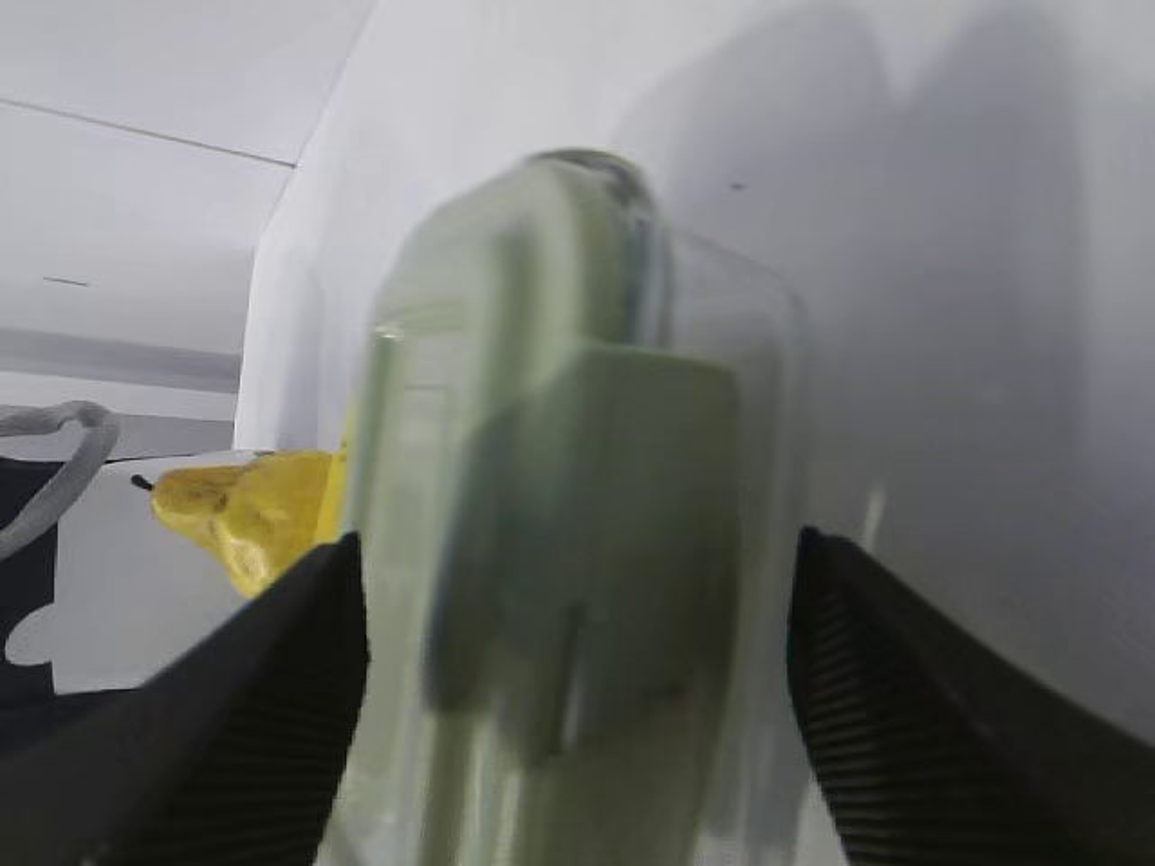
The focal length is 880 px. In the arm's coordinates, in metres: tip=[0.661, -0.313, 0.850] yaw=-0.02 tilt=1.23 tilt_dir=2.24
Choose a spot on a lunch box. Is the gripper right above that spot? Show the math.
Lunch box: at (578, 450)
Where the gripper would land: (572, 585)
Gap right in the picture ≈ 0.013 m
Gap up in the picture ≈ 0.014 m
Picture right, in the arm's axes = (cos(yaw), sin(yaw)) = (cos(-0.02), sin(-0.02)) = (1.000, -0.020)
Picture up, in the arm's axes = (-sin(yaw), cos(yaw)) = (0.020, 1.000)
Move = gap right × picture right + gap up × picture up = 0.013 × (1.000, -0.020) + 0.014 × (0.020, 1.000) = (0.013, 0.014) m
Target = tip + move = (0.661, -0.313) + (0.013, 0.014) = (0.674, -0.299) m
Distance to move = √(0.013² + 0.014²) = 0.019 m
Lined up (within 0.02 m)? 0.019 < 0.02, so yes
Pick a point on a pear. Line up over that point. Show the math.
Pear: at (244, 504)
Where the gripper would land: (572, 585)
Gap right in the picture ≈ -0.276 m
Gap up in the picture ≈ 0.080 m
Picture right, in the arm's axes = (cos(yaw), sin(yaw)) = (cos(-0.02), sin(-0.02)) = (1.000, -0.020)
Picture up, in the arm's axes = (-sin(yaw), cos(yaw)) = (0.020, 1.000)
Move = gap right × picture right + gap up × picture up = -0.276 × (1.000, -0.020) + 0.080 × (0.020, 1.000) = (-0.274, 0.086) m
Target = tip + move = (0.661, -0.313) + (-0.274, 0.086) = (0.387, -0.227) m
Distance to move = √((-0.274)² + 0.086²) = 0.287 m
Already lined up (within 0.02 m)? 0.287 ≥ 0.02, so no
